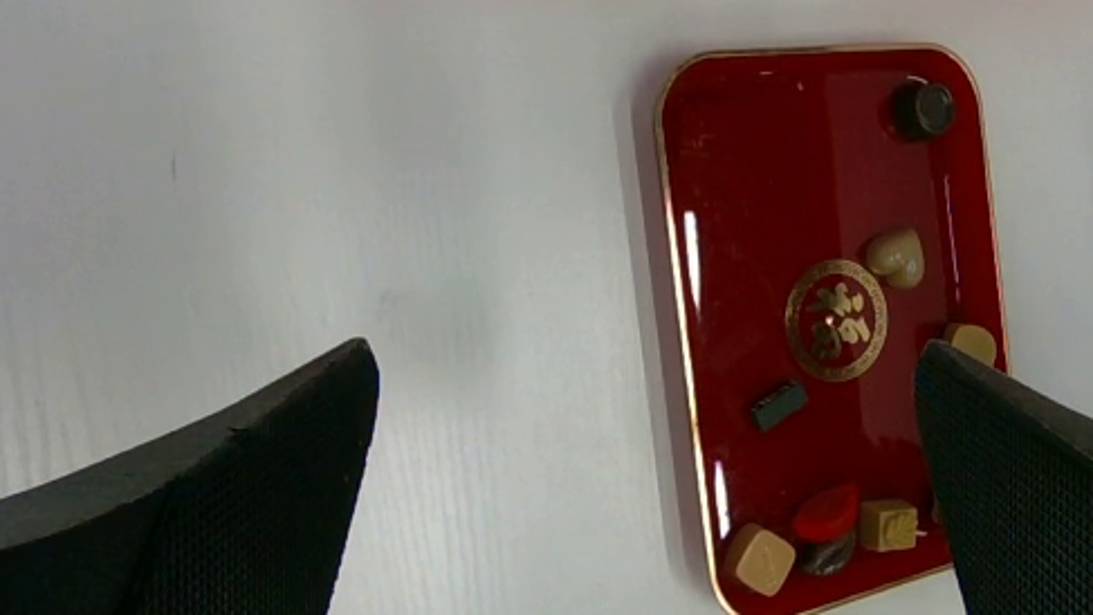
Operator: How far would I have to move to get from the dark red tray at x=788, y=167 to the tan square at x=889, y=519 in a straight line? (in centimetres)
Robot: 16.4
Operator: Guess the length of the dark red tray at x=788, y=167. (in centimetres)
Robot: 24.0
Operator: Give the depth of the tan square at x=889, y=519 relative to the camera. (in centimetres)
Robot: 39.3
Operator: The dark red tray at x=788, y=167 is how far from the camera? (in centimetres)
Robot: 39.0
